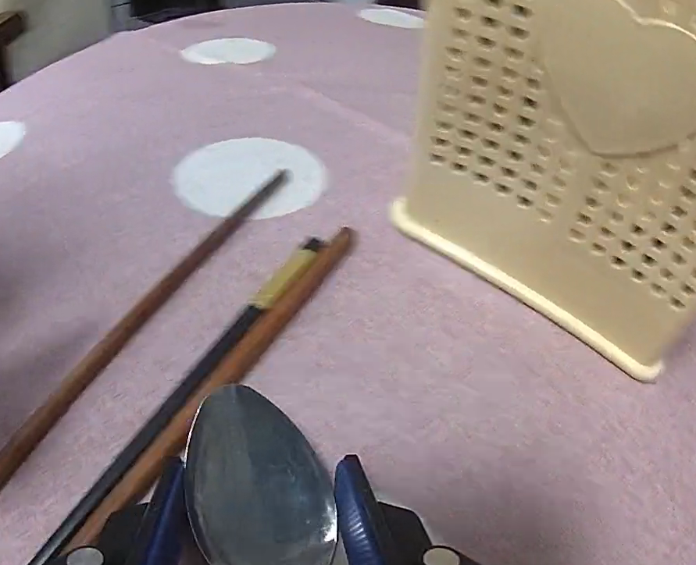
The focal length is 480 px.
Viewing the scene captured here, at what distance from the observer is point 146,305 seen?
0.511 feet

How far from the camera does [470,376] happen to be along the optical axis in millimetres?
155

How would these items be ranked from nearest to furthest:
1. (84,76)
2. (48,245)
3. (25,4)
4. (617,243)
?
(617,243) < (48,245) < (84,76) < (25,4)

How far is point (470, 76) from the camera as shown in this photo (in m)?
0.14

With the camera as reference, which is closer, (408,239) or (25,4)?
(408,239)

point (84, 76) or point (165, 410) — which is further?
point (84, 76)

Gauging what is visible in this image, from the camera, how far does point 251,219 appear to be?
0.645ft

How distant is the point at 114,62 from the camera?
326 millimetres

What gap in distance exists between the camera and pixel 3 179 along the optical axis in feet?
0.68

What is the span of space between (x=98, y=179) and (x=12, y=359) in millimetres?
109

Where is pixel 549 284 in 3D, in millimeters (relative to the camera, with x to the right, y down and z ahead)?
(78, -1, 174)

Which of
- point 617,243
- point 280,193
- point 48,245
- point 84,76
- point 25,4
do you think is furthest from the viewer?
point 25,4

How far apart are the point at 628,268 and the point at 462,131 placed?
0.242ft

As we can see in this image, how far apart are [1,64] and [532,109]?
64.7 cm

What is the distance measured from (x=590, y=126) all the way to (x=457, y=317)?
8.3 cm

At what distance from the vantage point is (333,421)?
5.41 inches

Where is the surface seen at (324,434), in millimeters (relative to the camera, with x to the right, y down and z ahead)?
(-6, 44, 134)

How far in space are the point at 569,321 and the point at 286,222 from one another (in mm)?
120

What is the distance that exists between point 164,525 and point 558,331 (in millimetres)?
154

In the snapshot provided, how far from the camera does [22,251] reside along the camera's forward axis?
17.1 cm

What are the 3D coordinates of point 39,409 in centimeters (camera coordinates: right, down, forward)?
(-9.4, 3.7, 12.1)

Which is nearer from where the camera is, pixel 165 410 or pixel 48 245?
pixel 165 410

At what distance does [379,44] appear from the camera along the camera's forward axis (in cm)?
38.4
